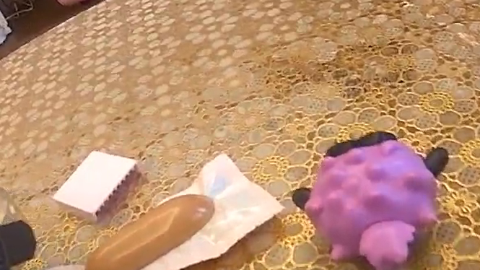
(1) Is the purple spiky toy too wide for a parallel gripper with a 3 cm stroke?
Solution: yes
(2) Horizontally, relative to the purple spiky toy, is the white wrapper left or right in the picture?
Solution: left
